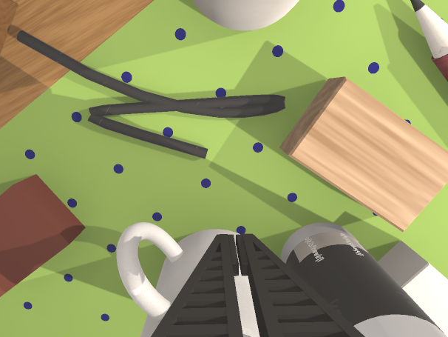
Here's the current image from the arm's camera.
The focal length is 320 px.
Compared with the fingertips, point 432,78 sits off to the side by 0.121m to the right.
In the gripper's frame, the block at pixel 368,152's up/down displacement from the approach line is 0.027m up.
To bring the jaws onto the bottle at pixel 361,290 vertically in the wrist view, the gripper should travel 0.025m down.
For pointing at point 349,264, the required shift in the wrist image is down.
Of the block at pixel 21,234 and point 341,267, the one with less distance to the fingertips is point 341,267.
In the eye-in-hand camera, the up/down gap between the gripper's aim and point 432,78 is 0.066m up.
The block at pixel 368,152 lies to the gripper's right.
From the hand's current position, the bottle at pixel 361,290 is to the right.
